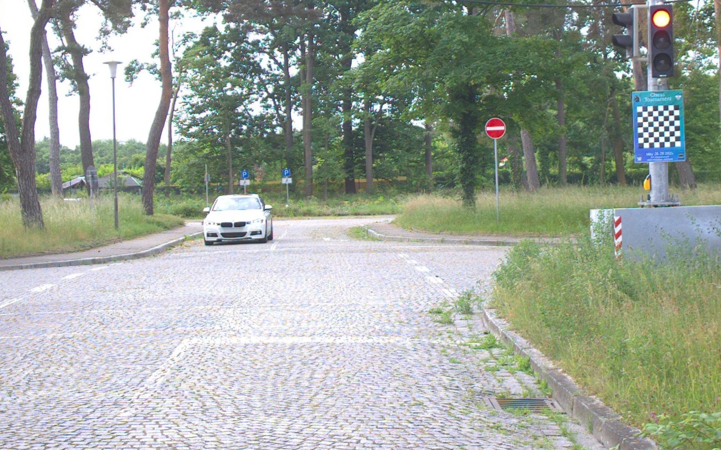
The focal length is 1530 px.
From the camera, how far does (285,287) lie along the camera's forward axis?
2254 cm

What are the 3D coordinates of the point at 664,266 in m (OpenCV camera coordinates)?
(2.92, 0.40, 14.72)

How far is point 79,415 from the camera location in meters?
10.2

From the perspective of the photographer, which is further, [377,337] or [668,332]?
[377,337]

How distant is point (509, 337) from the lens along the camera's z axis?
15.0 m

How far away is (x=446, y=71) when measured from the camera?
46.9 m

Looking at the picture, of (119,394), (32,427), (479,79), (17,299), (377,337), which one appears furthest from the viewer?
(479,79)

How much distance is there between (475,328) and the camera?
16659 millimetres

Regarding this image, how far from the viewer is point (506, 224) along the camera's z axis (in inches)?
1721

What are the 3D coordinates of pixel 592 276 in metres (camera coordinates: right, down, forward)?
(2.20, 0.48, 14.55)

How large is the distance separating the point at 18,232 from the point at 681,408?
33.6 m

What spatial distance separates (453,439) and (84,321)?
961 centimetres

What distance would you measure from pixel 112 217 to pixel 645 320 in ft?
117

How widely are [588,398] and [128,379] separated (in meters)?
3.81

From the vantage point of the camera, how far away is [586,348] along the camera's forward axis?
12.1 meters

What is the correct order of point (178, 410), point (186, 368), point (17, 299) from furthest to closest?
1. point (17, 299)
2. point (186, 368)
3. point (178, 410)

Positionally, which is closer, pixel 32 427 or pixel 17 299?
pixel 32 427

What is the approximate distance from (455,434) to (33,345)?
7050 millimetres

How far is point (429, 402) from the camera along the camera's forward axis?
10886 mm

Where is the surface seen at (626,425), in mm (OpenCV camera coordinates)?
(1653, 1236, 9531)

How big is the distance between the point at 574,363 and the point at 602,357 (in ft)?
1.21

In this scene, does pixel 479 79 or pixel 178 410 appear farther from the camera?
pixel 479 79

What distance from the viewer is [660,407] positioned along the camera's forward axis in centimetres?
938
